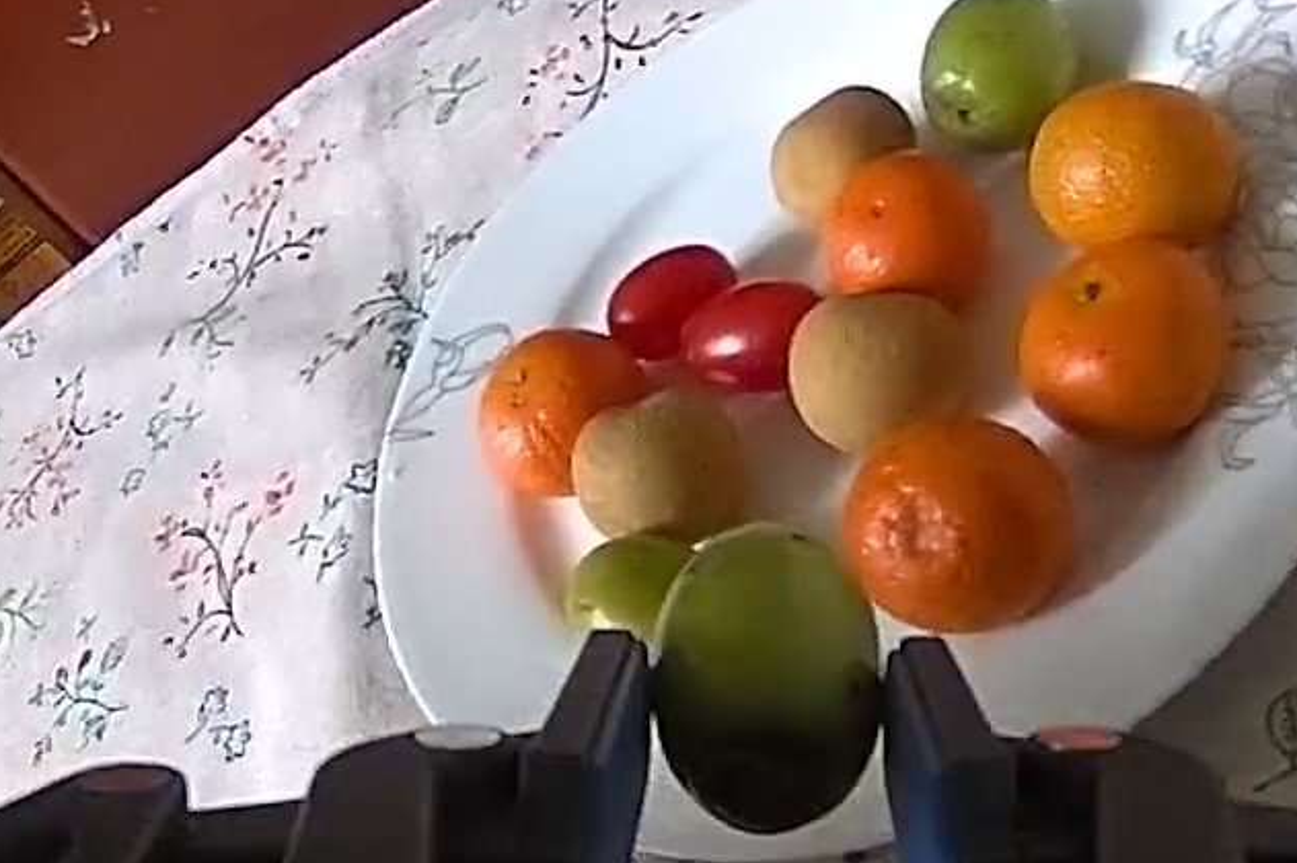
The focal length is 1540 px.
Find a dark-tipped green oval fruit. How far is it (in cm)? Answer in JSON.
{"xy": [771, 640], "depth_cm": 14.1}
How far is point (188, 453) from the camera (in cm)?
38.4
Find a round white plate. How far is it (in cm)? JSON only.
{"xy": [1182, 539], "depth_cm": 21.6}
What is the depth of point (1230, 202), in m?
0.239
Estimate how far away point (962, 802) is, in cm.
10.1
